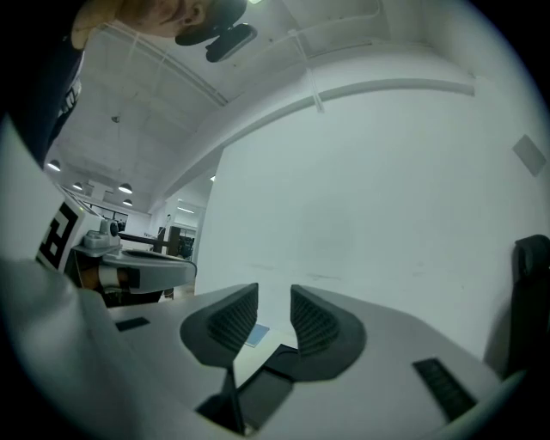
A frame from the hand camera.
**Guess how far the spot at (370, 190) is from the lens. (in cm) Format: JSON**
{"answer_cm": 43.8}

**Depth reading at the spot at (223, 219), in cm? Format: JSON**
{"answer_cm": 88.2}

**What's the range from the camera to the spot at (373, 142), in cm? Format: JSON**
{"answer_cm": 46.2}

